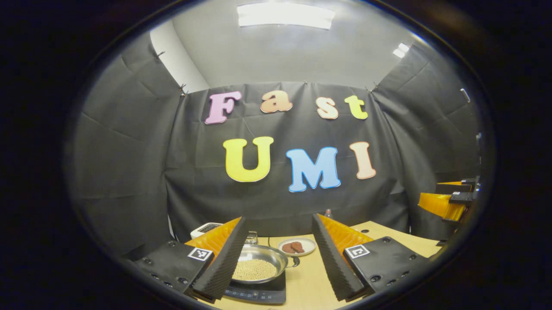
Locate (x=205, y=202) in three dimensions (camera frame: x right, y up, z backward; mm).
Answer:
(-500, -358, -847)

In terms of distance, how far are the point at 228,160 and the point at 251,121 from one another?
1.235 ft

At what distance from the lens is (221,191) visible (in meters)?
0.87

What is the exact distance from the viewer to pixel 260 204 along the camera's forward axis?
2.854 ft

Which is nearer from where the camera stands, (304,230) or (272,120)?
(304,230)

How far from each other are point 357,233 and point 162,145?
4.172 feet

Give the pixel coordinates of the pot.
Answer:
[260, 263]

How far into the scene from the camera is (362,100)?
107.8 cm

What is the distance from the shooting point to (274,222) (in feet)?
2.77

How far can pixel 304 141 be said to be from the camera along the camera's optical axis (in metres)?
0.97

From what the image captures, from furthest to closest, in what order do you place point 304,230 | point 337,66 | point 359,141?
point 337,66
point 359,141
point 304,230

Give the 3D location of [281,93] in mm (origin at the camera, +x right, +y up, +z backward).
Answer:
(47, 649, -1091)

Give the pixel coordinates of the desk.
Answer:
[310,280]

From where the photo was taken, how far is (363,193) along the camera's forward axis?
0.87 meters

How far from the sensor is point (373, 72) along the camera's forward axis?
1595 mm

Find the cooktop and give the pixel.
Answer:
[258, 290]

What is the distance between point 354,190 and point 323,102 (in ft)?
2.79

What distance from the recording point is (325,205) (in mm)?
869

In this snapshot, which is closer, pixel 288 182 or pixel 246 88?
pixel 288 182

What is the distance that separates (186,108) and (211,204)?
1.02 m
